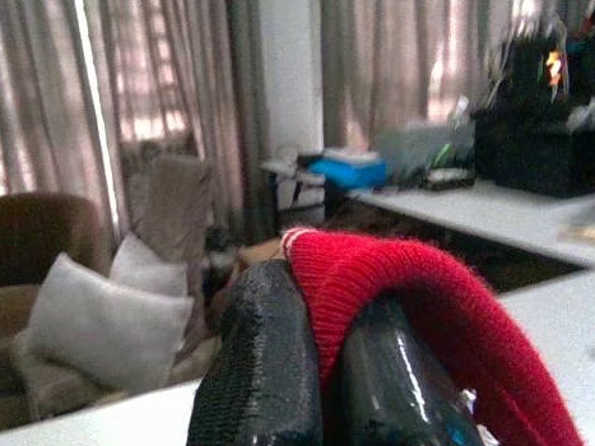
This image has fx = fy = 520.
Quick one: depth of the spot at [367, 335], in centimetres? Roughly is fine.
It's 7 centimeters away.
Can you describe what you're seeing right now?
I see a ribbed red knitted item at black gripper fingers in front of a room with long curtains, pale cushions on a seat, and a white-topped desk with a blue object and dark equipment on it.
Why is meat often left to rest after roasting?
Resting helps the meat hold on to its juices when it is sliced.
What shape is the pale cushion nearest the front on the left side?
It is roughly square, with pointed corners.
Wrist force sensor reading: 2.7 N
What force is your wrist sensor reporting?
2.7 N
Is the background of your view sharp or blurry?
The background is blurry, with the furniture and curtains looking soft.
